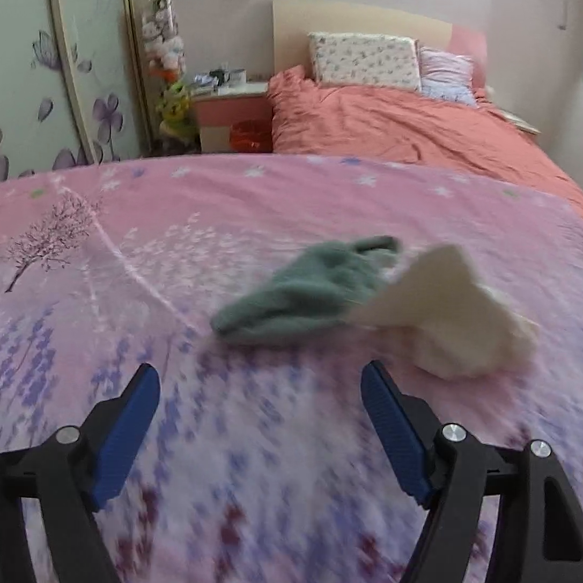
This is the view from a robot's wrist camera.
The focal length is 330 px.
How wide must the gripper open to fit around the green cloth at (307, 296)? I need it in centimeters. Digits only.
4.3
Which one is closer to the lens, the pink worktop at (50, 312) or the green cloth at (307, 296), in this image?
green cloth
